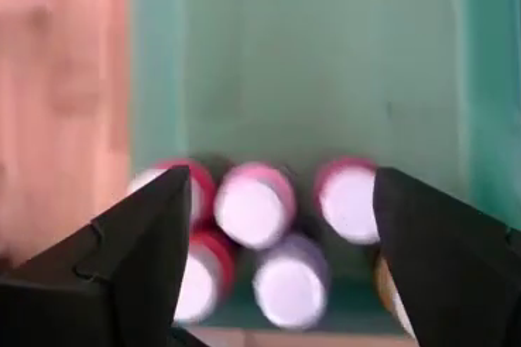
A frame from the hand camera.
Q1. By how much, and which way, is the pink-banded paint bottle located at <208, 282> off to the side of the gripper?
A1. 0.9 in to the left.

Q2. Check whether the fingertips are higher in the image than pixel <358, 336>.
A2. Yes.

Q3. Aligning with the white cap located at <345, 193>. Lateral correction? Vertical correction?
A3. 1.3 in to the right, 1.6 in down.

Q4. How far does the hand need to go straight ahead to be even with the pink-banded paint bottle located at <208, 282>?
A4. 2.1 in.

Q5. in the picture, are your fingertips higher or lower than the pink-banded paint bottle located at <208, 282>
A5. Higher.

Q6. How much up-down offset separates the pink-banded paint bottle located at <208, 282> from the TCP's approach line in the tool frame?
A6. 2.9 in down.

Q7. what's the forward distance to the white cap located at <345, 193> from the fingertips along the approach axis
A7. 2.6 in.

